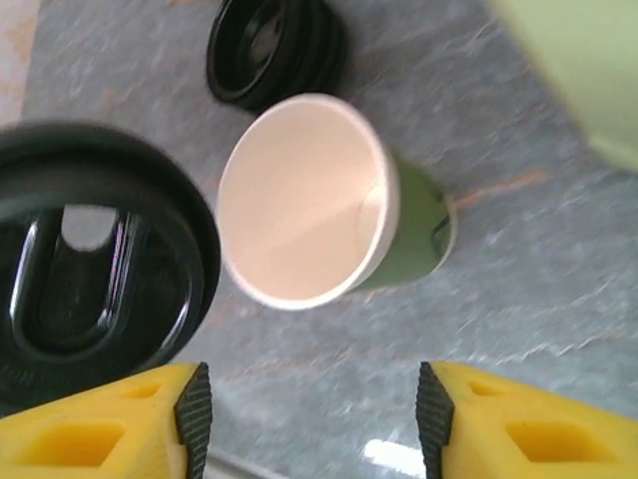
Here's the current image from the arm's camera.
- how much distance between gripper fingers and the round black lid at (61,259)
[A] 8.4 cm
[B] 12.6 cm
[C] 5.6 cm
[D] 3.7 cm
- A
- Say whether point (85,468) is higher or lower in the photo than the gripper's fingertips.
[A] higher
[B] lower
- B
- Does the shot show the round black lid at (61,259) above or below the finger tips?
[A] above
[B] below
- A
